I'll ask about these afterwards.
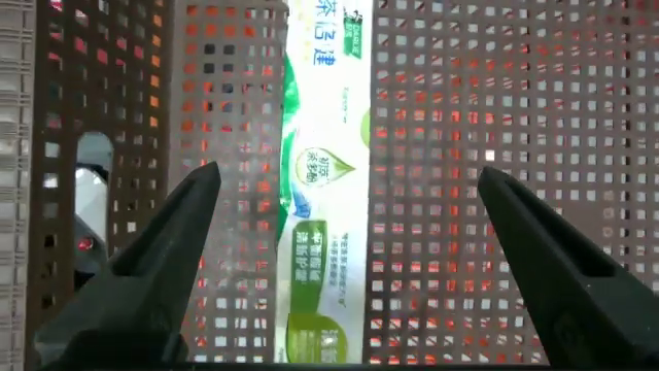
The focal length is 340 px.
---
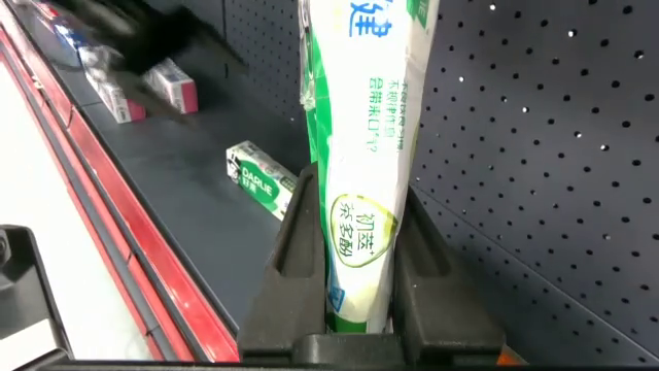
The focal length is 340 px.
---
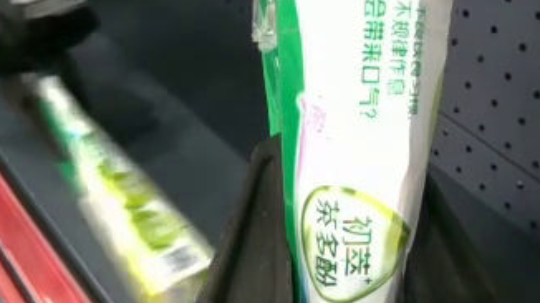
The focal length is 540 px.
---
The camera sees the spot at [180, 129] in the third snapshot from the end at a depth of 0.187 m.
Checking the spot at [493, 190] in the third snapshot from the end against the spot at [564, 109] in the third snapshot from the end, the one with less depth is the spot at [493, 190] in the third snapshot from the end.
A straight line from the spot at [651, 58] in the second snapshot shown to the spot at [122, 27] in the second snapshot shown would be 0.444 m long.
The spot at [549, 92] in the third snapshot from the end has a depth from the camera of 0.195 m.
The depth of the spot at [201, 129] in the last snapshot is 0.439 m.
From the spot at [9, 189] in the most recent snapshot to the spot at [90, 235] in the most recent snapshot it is 0.074 m.
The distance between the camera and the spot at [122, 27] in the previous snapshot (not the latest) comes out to 0.318 m.
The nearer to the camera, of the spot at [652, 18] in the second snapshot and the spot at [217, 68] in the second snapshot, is the spot at [652, 18] in the second snapshot.
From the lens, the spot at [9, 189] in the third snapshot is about 0.389 m away.
